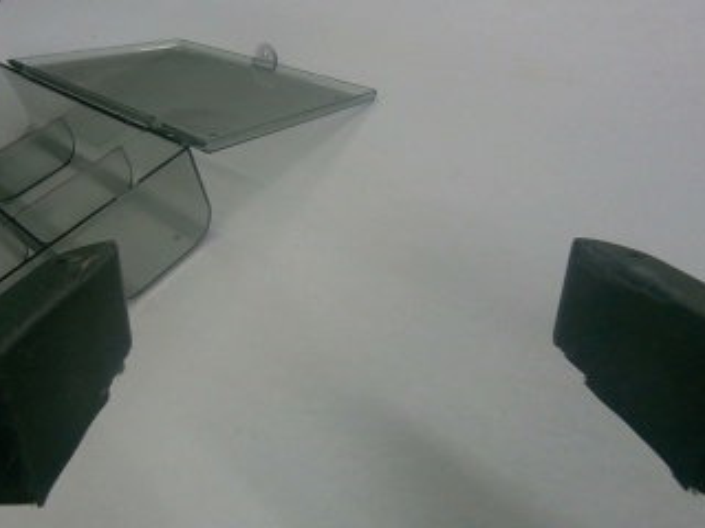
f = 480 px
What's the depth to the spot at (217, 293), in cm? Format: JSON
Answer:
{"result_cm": 18.9}
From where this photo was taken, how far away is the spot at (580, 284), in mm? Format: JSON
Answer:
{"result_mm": 88}
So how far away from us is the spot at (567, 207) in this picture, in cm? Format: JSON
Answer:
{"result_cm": 20.4}
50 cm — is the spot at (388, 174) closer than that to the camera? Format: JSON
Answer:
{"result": true}
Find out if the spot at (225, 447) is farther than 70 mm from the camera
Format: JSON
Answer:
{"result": true}
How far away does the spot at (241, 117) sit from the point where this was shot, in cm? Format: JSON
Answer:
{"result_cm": 27.2}
